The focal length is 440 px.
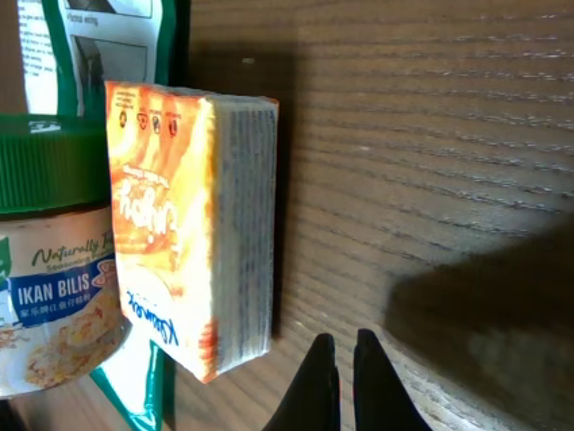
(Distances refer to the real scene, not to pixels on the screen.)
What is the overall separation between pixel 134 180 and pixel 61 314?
0.054 m

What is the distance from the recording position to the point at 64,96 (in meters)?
0.201

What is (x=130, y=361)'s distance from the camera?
7.57 inches

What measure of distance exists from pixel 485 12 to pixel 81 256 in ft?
0.433

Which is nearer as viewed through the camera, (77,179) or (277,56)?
(277,56)

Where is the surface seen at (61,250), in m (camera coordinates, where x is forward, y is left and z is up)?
(0.141, 0.068, -0.011)

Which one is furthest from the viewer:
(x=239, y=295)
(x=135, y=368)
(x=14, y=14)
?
(x=14, y=14)

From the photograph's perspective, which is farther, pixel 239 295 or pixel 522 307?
pixel 239 295

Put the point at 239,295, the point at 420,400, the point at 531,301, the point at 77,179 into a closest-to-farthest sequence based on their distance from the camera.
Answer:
the point at 531,301, the point at 420,400, the point at 239,295, the point at 77,179

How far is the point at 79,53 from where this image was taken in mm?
177

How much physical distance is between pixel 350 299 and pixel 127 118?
76mm

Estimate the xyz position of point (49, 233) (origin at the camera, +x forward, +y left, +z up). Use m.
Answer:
(0.137, 0.069, -0.005)

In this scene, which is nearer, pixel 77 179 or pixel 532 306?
pixel 532 306

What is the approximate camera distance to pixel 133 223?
128 mm

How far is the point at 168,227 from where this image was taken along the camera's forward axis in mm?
116

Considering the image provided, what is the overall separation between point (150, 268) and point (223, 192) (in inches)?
1.39

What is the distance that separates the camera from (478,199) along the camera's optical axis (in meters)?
0.082

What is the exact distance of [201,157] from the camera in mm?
102

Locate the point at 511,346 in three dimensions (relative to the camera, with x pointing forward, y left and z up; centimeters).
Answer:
(8.1, -4.3, -2.5)

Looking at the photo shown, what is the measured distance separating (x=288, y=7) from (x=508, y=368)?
0.098 meters

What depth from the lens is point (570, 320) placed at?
72mm

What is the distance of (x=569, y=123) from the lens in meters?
0.068
